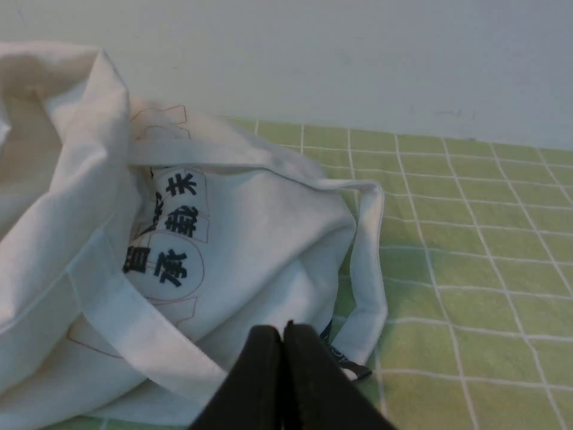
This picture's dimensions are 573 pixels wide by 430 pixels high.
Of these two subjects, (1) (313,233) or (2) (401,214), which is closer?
(1) (313,233)

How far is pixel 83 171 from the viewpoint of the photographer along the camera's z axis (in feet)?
0.748

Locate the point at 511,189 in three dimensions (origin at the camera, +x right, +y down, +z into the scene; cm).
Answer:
(21.4, -2.5, 53.3)

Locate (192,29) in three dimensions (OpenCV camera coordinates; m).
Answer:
(-0.092, -0.181, 0.528)

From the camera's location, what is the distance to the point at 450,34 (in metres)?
0.519

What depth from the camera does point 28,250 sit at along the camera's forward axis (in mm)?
203

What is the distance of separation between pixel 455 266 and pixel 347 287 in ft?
0.314

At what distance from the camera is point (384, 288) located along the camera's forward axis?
0.387 meters

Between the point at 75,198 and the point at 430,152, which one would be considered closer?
the point at 75,198

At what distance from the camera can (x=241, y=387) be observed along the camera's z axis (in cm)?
8.8

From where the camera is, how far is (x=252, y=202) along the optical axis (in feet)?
1.137

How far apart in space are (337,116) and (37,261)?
0.431 metres

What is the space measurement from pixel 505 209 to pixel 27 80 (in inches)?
15.96

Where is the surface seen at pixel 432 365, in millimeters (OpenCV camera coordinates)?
(94, 97, 356)

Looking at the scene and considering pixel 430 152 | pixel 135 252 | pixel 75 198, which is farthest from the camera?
pixel 430 152

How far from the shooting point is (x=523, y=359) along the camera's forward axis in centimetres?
36.7

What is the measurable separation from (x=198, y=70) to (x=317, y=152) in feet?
0.492

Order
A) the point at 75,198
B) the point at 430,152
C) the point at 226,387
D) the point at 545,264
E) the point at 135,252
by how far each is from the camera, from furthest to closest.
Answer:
the point at 430,152 → the point at 545,264 → the point at 135,252 → the point at 75,198 → the point at 226,387

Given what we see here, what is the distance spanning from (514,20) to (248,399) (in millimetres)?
515

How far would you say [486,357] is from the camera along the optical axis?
1.198 ft

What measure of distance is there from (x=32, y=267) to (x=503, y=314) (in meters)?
0.325

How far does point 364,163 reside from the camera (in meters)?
0.546
